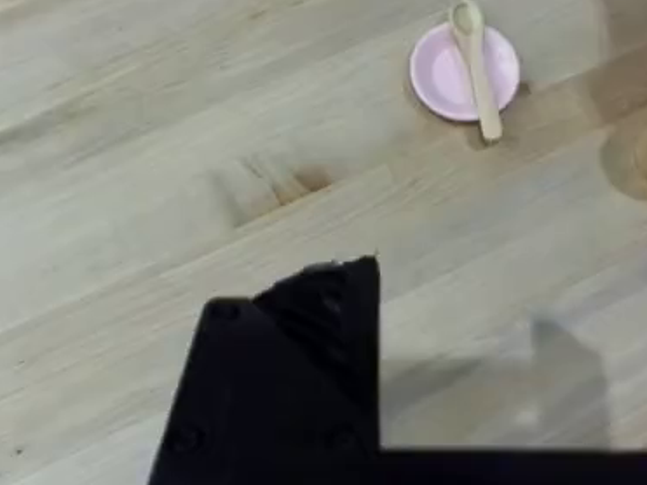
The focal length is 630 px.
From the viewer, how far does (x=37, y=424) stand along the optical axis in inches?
16.67

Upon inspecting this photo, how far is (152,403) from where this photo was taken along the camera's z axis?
42.2cm

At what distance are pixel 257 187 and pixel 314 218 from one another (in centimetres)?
4.7

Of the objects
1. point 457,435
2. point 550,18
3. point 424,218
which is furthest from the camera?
point 550,18

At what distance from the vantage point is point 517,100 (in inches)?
17.91

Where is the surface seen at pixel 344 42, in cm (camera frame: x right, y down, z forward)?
(1.6, -14.9, 47.4)

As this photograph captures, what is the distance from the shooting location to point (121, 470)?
1.357ft

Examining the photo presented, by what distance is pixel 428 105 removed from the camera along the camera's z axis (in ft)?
1.467

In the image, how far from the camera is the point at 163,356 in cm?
42.8

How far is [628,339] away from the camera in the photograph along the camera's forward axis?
41.1 cm

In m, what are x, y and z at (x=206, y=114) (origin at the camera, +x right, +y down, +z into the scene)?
(-0.083, -0.093, 0.467)

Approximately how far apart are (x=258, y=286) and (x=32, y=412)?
162 mm

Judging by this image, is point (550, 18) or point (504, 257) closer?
point (504, 257)

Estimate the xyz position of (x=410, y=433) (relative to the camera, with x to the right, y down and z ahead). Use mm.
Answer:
(56, 123, 407)

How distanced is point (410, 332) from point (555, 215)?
13.1cm

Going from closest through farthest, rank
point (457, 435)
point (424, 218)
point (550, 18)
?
point (457, 435)
point (424, 218)
point (550, 18)

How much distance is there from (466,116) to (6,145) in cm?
32.7

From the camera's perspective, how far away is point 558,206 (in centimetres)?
43.4

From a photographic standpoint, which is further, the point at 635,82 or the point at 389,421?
the point at 635,82

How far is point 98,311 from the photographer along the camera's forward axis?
17.25 inches

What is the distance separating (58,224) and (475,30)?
324 millimetres

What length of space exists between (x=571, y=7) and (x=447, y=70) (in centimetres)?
11.3

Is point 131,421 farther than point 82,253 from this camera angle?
No
